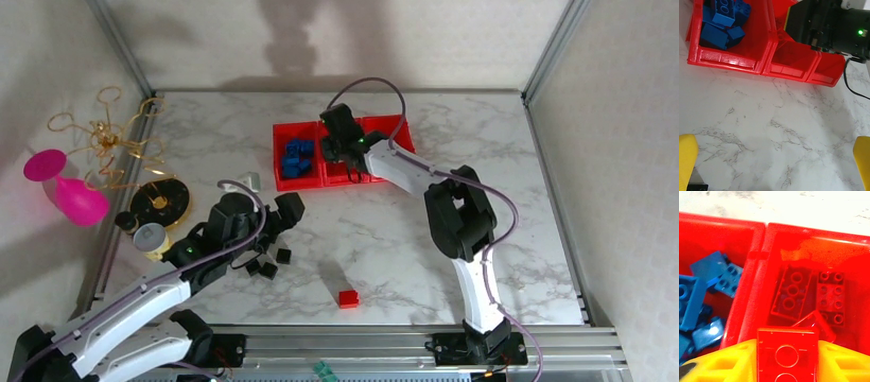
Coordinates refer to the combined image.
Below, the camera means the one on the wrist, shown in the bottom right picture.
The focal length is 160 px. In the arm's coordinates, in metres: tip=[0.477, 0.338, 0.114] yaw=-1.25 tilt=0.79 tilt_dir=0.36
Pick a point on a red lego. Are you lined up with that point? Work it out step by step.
Red lego: pixel (787, 354)
Where the gripper would land, going straight down: (787, 348)
Offset right in the picture ≈ 0.000 m
Offset up in the picture ≈ -0.003 m
Picture right, in the arm's axes = (cos(yaw), sin(yaw)) = (cos(-1.25), sin(-1.25)) = (0.315, -0.949)
Picture up, in the arm's axes = (-sin(yaw), cos(yaw)) = (0.949, 0.315)
Move = offset right × picture right + offset up × picture up = 0.000 × (0.315, -0.949) + (-0.003) × (0.949, 0.315) = (-0.003, -0.001) m
Goal = tip + move = (0.477, 0.338) + (-0.003, -0.001) = (0.474, 0.337) m
Distance to move = √((-0.003)² + (-0.001)²) = 0.003 m
Lined up (within 0.02 m)? 0.003 < 0.02, so yes
